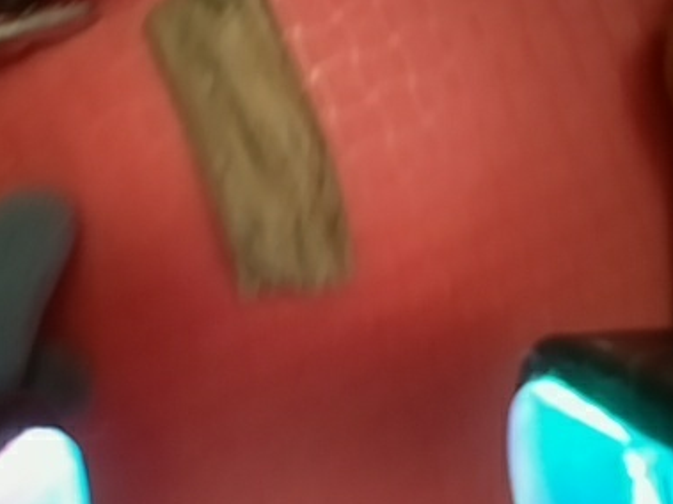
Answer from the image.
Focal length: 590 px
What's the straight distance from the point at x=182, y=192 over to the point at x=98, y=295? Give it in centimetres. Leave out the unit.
2.5
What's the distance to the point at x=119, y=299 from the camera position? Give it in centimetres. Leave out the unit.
10.9
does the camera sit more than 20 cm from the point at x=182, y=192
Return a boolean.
false
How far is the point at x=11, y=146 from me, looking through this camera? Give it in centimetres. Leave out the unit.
10.3
